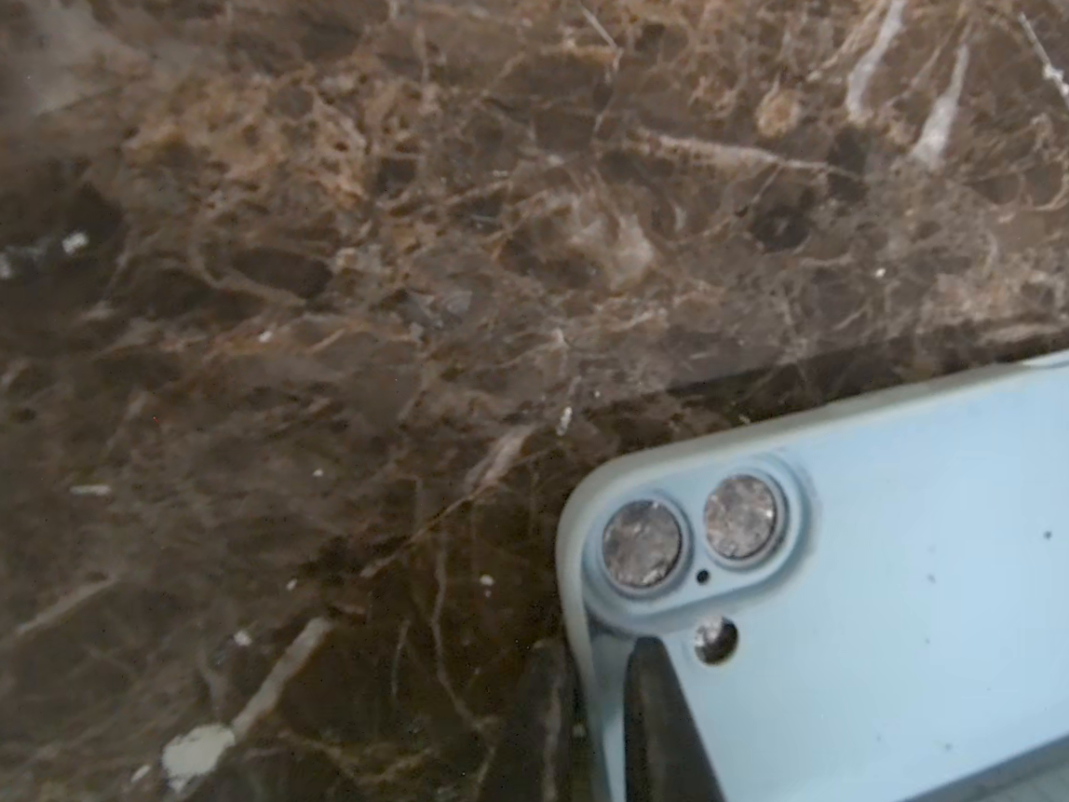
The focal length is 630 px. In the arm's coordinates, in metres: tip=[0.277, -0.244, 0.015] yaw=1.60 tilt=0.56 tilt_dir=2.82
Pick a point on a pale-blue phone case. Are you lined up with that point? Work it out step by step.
Pale-blue phone case: at (968, 586)
Spot straight below the gripper: (582, 666)
Error right in the image ≈ 0.071 m
Error up in the image ≈ 0.006 m
Image right, in the arm's axes = (cos(yaw), sin(yaw)) = (cos(1.60), sin(1.60)) = (-0.029, 1.000)
Image up, in the arm's axes = (-sin(yaw), cos(yaw)) = (-1.000, -0.029)
Move = error right × image right + error up × image up = 0.071 × (-0.029, 1.000) + 0.006 × (-1.000, -0.029) = (-0.008, 0.071) m
Target = tip + move = (0.277, -0.244) + (-0.008, 0.071) = (0.269, -0.173) m
Length of the move = √((-0.008)² + 0.071²) = 0.071 m
Lined up (within 0.02 m)? 0.071 ≥ 0.02, so no
